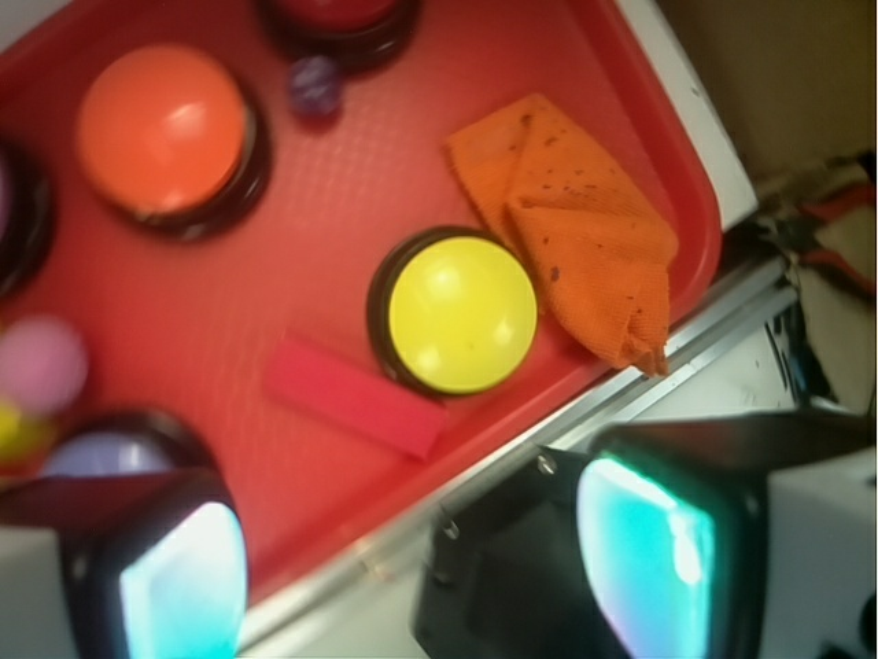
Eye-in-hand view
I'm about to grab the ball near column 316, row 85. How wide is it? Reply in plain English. About 1.0 in, judging by the image.
